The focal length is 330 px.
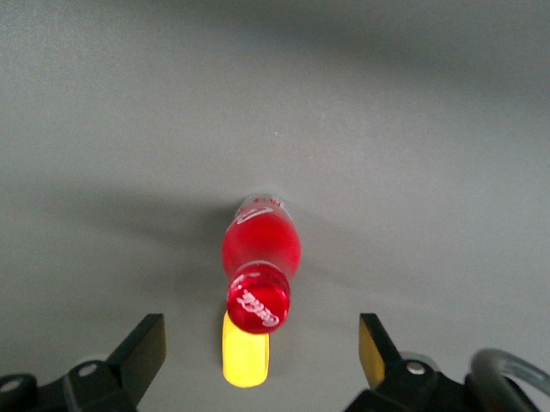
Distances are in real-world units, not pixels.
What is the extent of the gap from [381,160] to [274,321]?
8.56 inches

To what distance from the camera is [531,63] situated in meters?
0.30

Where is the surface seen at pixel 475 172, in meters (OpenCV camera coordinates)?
(0.187, -0.033, 0.313)

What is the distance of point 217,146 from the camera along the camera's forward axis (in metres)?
0.30

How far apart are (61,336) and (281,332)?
213mm

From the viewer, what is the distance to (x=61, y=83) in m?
0.28

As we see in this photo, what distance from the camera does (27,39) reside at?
27.4 cm

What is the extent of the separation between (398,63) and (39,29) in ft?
1.01

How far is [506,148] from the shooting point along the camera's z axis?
311 mm

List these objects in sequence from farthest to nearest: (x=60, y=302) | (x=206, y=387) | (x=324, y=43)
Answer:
1. (x=206, y=387)
2. (x=60, y=302)
3. (x=324, y=43)

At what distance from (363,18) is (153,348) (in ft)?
0.97

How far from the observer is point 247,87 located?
290mm

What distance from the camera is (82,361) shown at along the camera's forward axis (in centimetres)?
32.2

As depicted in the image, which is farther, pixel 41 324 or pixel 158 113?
pixel 41 324

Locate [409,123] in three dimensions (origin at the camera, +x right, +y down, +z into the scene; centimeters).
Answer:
(12.0, -7.7, 30.2)

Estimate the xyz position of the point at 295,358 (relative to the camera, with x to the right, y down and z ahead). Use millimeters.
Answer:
(16, 154, 333)

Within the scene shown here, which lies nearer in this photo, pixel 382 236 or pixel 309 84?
pixel 309 84

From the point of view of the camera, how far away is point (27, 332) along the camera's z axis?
0.31 meters

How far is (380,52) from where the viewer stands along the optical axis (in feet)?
0.96

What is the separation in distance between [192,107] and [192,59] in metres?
0.04

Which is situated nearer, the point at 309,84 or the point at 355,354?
the point at 309,84

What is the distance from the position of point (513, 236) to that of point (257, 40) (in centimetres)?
30.8

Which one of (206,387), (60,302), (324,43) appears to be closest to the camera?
(324,43)
